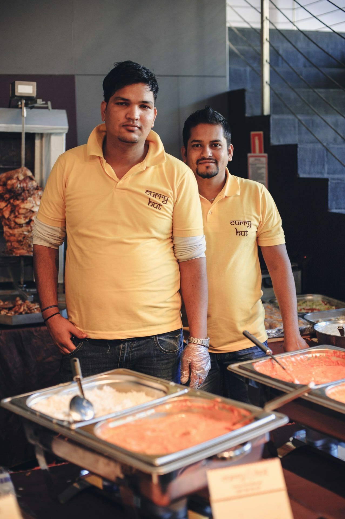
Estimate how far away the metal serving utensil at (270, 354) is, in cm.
149.8
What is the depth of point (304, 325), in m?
2.834
